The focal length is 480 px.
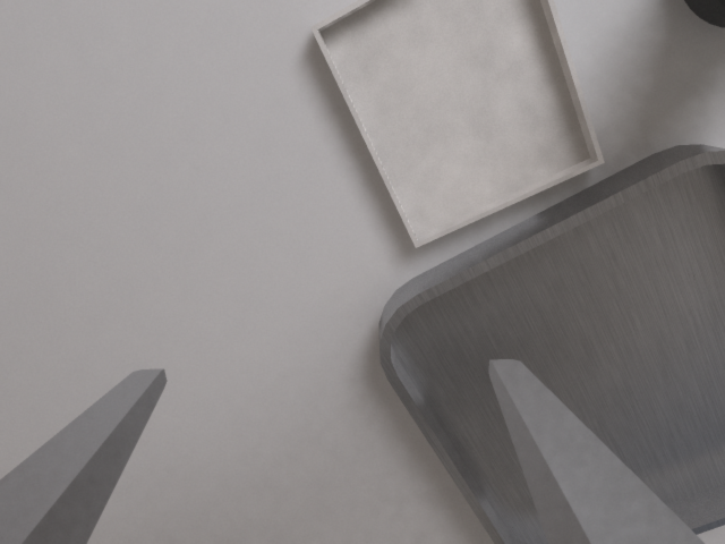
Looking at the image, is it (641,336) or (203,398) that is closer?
(641,336)

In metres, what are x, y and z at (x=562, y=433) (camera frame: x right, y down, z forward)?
(0.036, 0.029, 0.088)

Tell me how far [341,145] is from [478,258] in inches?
4.66

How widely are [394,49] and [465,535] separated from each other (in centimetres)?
41.5

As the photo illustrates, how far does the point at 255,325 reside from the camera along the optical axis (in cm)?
37.2

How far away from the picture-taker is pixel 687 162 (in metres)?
0.291

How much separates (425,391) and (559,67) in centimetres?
24.9

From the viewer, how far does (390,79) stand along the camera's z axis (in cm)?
30.4

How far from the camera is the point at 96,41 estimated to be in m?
0.302

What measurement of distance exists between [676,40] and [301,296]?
293mm

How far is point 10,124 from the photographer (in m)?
0.321

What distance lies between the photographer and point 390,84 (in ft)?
0.999

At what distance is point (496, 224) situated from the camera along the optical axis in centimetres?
33.9

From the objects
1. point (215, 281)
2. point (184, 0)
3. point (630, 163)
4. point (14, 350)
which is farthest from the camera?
point (14, 350)

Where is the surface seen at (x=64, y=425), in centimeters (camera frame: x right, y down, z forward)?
(-25.3, 13.0, 41.1)

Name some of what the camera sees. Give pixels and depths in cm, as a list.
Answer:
- tray [461, 103]: 30.8 cm

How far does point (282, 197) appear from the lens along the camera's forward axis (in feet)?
1.100

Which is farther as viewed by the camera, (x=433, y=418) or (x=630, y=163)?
(x=433, y=418)
